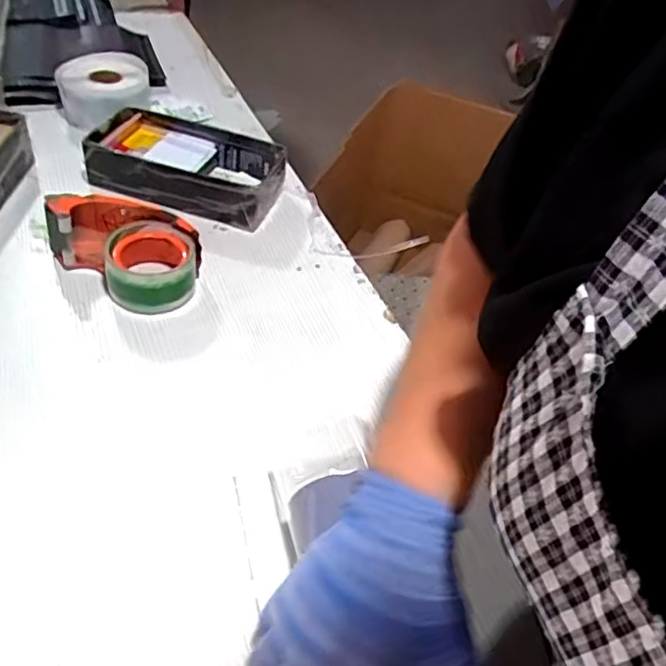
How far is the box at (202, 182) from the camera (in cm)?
72.2
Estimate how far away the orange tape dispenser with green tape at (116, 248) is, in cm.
60.0
